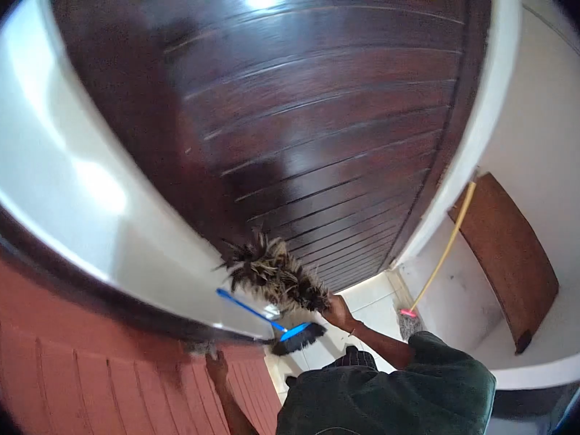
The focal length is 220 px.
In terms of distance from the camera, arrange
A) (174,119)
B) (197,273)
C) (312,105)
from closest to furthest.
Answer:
1. (174,119)
2. (312,105)
3. (197,273)

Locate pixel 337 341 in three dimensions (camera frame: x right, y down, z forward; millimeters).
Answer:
(344, 889, 1389)

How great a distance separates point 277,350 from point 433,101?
169.5 cm

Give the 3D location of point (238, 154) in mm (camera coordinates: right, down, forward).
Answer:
(-94, -115, 387)

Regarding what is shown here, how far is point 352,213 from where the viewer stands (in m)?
0.705

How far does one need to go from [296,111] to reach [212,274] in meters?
0.581

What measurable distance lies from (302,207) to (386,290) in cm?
130.8

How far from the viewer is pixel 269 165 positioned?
1.432 ft

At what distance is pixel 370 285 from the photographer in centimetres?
161.1

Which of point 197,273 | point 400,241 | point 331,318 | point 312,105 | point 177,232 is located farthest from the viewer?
point 400,241

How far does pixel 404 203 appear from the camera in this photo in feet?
2.592

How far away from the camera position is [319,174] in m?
0.511

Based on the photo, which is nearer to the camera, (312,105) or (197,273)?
(312,105)

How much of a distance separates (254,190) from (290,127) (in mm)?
164

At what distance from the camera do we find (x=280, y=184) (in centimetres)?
49.6

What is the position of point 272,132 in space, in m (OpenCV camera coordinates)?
(-0.030, -0.152, 0.379)

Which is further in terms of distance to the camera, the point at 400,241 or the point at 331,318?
the point at 400,241

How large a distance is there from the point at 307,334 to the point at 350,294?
1.662ft

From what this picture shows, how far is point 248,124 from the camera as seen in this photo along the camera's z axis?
1.137 feet

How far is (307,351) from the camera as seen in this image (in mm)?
1406

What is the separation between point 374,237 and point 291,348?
3.426 feet

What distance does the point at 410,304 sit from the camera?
137.9 centimetres

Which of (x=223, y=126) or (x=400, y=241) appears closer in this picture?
(x=223, y=126)
